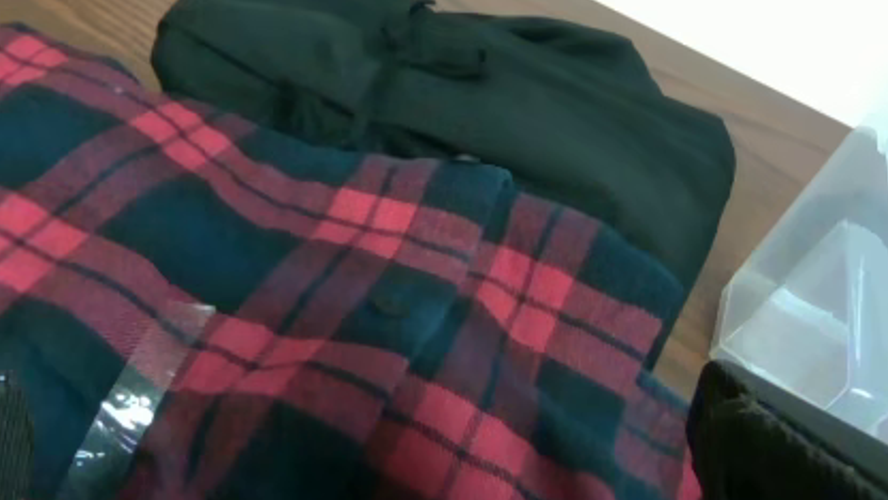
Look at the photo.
Input: With 20 cm more along my pointing direction, would I still be short of the black garment near (302, 41)?
[a] No [b] Yes
Output: b
Input: The black garment near (302, 41) sideways from the fingers: how far, in cm?
Output: Left: 2.0 cm.
Input: how far ahead along the gripper direction is the container near (876, 293)
[a] 9.0 cm [b] 4.3 cm
Output: a
Input: How far do I need to slide sideways to line up with the container near (876, 293)?
[a] right: 15.3 cm [b] left: 15.3 cm
Output: a
